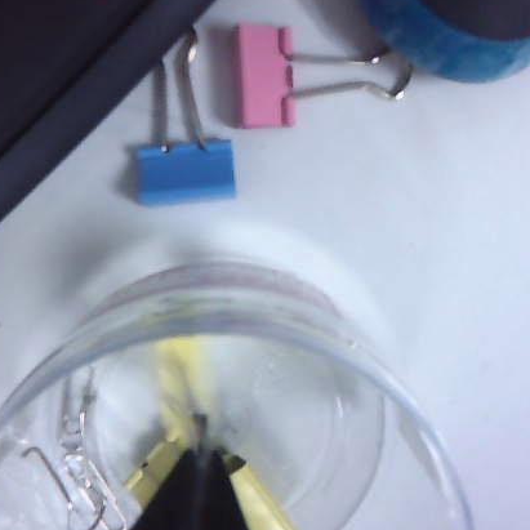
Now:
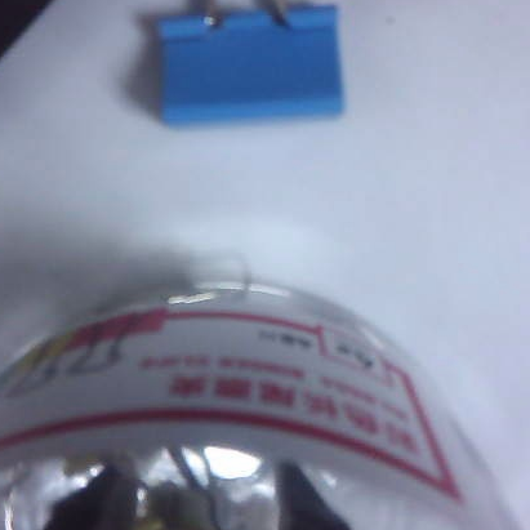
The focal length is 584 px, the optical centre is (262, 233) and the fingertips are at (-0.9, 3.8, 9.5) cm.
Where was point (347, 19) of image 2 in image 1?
[238, 146]
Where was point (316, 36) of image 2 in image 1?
[221, 155]
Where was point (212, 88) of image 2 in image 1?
[166, 182]
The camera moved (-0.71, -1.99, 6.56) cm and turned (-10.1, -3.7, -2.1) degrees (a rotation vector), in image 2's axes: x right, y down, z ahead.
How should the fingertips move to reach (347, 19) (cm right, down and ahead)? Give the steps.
Same point in image 1: (238, 146)
Lens distortion: small
Without the rotation = (238, 146) rotated by (10.1, 3.7, 2.1) degrees = (281, 37)
Shift in x = 281 - 347 = -66 px
Pixels from centre = 281 - 262 = 19 px
Depth = (focal length * move right - pixels from centre * move ahead) / shift = (584 * (-0.71) - 19 * 6.56) / (-66) = (-414.64 - 124.64) / (-66) = -539.28 / (-66) = 8.2 cm
Right of the camera = (x - centre x) * depth / focal length = (347 - 262) * 8.2 / 584 = 1.2 cm
Down from the camera = (y - centre y) * depth / focal length = (19 - 233) * 8.2 / 584 = -3.0 cm
Offset = (right, down, depth) - fingertips = (1.2, -3.0, 8.2) - (-0.9, 3.8, 9.5) = (2.1, -6.8, -1.3) cm
Would closing now pinch that exact spot? no
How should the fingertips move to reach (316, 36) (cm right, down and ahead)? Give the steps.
Same point in image 1: (221, 155)
Lens distortion: small
Without the rotation = (221, 155) rotated by (10.1, 3.7, 2.1) degrees = (263, 46)
Shift in x = 263 - 316 = -53 px
Pixels from centre = 263 - 262 = 1 px
Depth = (focal length * move right - pixels from centre * move ahead) / shift = (584 * (-0.71) - 1 * 6.56) / (-53) = (-414.64 - 6.56) / (-53) = -421.2 / (-53) = 7.9 cm
Right of the camera = (x - centre x) * depth / focal length = (316 - 262) * 7.9 / 584 = 0.7 cm
Down from the camera = (y - centre y) * depth / focal length = (36 - 233) * 7.9 / 584 = -2.7 cm
Offset = (right, down, depth) - fingertips = (0.7, -2.7, 7.9) - (-0.9, 3.8, 9.5) = (1.6, -6.5, -1.6) cm
Would closing now pinch that exact spot? no
